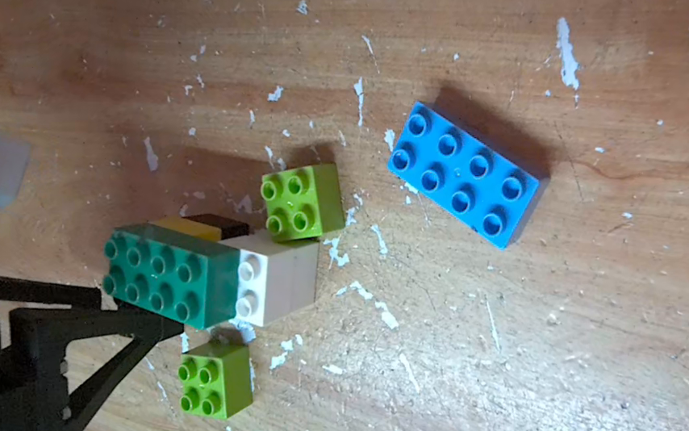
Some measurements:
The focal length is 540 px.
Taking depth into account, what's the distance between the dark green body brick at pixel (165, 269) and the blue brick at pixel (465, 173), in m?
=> about 0.144 metres
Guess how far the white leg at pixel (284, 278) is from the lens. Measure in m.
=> about 0.277 metres
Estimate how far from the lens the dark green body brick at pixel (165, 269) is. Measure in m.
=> about 0.271 metres
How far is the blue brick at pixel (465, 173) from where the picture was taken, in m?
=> about 0.220 metres
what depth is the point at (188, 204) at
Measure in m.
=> about 0.346 metres
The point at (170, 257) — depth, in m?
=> about 0.272 metres
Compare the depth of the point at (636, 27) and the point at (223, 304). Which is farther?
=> the point at (223, 304)
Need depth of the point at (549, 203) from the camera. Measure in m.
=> about 0.220 metres
